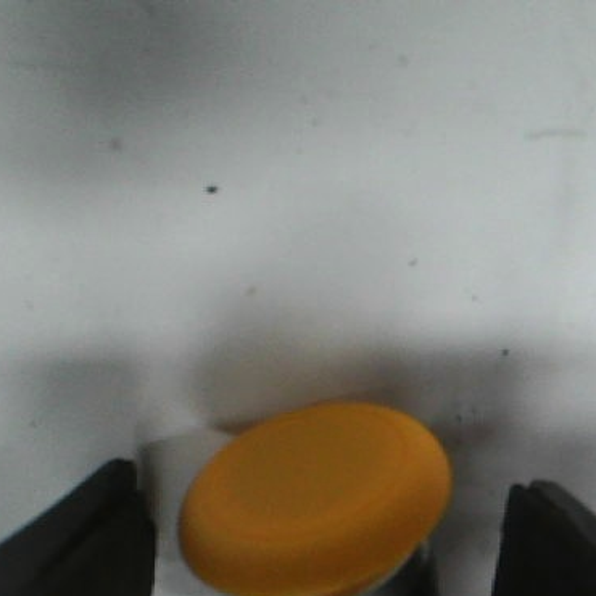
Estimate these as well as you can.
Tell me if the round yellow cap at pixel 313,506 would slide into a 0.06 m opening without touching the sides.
Yep
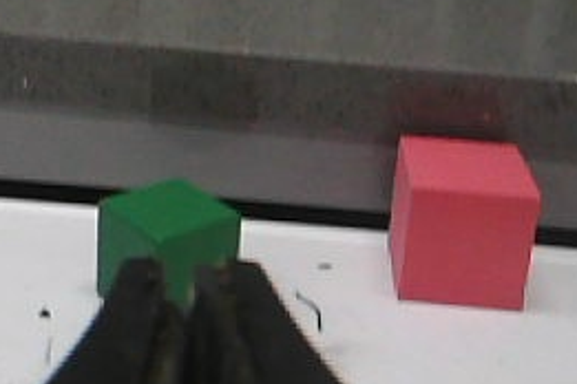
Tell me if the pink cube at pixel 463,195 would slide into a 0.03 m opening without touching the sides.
Nope
